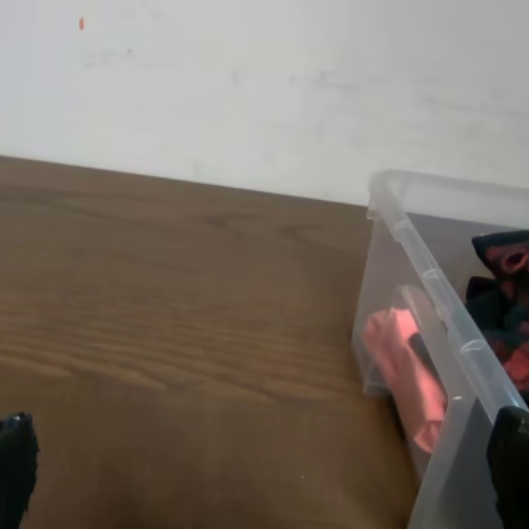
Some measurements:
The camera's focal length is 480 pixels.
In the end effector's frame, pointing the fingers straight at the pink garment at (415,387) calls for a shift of 9.5 cm right and 11.5 cm down.
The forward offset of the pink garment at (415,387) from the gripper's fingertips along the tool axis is 14.9 cm.
